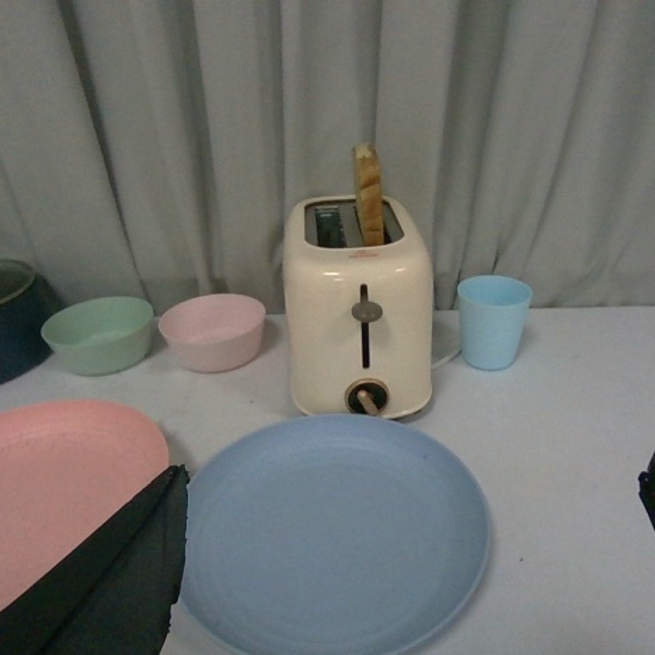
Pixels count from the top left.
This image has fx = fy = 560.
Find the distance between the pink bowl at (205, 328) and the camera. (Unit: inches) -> Approximately 27 inches.
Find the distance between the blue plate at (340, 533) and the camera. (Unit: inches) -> Approximately 16 inches.
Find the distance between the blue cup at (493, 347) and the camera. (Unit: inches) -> Approximately 23 inches.
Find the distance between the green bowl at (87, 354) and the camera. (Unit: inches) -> Approximately 23 inches.
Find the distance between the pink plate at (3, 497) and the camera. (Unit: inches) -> Approximately 18 inches.
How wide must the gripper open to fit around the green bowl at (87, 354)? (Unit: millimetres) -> Approximately 115 millimetres.
